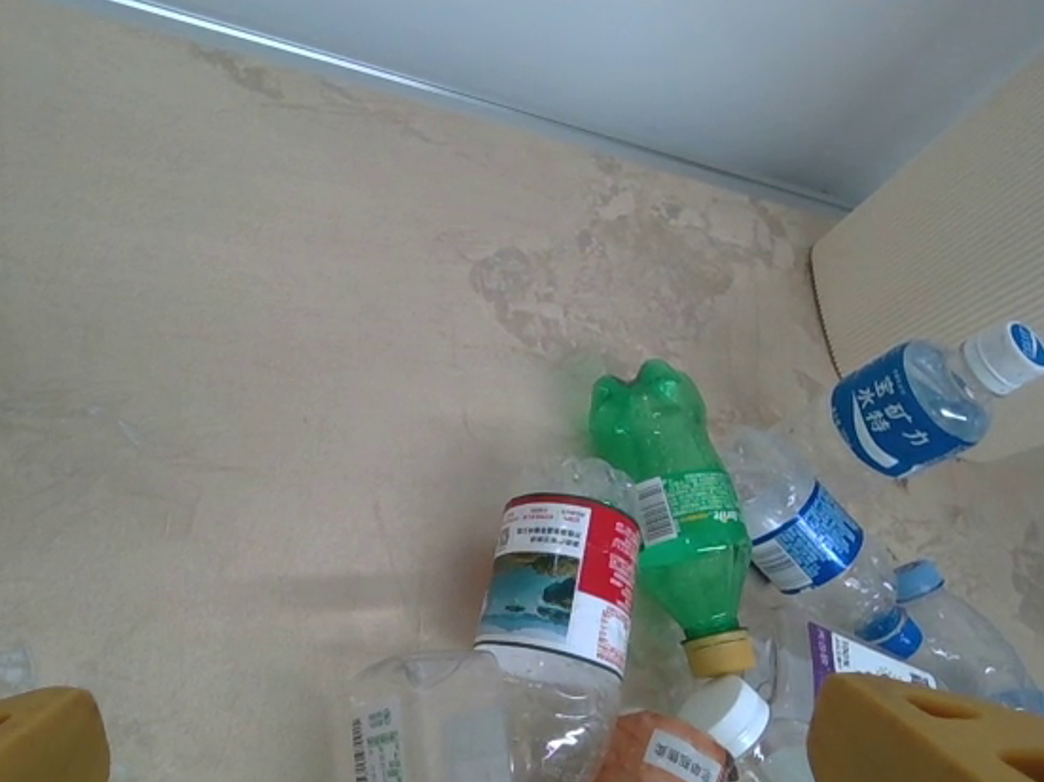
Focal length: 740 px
Suppose the blue cap located at (919, 578) is dragged straight away from the green bottle located at (647, 419). Which way does it move in the camera's view, left or right?
[1] right
[2] left
1
Does moving the blue cap located at (919, 578) rightward, as the camera sees it, eat into the gap between it and the green bottle located at (647, 419)?
[1] yes
[2] no
2
